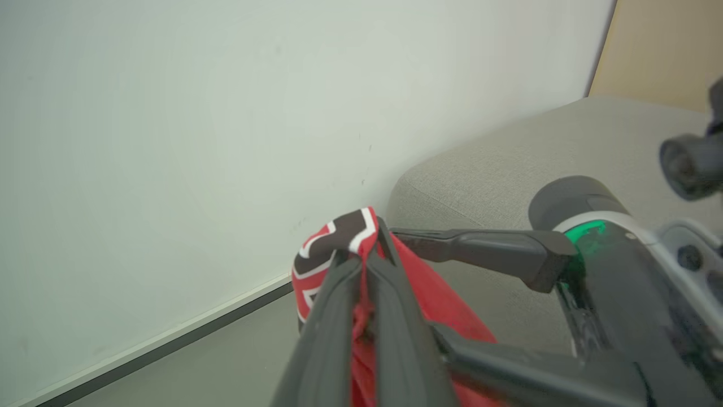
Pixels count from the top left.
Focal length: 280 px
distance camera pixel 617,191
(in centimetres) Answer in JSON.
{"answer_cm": 47.2}
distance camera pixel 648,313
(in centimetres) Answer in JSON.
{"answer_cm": 9.6}
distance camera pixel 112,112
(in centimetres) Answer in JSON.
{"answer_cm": 40.8}
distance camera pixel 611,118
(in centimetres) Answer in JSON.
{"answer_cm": 78.0}
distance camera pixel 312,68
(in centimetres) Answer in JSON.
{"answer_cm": 55.1}
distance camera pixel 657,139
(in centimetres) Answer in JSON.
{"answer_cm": 63.9}
